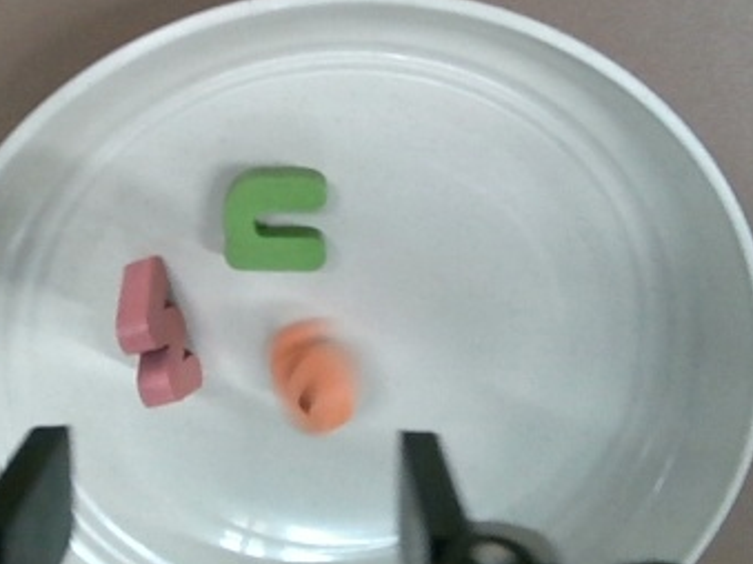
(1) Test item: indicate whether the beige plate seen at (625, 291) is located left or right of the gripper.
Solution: Aligning the TCP with the beige plate seen at (625, 291) requires a shift to the right.
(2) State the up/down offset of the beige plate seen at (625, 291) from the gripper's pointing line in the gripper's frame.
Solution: In the end effector frame, the vertical misalignment between the approach axis and the beige plate seen at (625, 291) is 0.8 inches up.
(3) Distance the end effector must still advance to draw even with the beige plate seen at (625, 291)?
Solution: The axial distance from the jaws to the beige plate seen at (625, 291) is 2.0 inches.
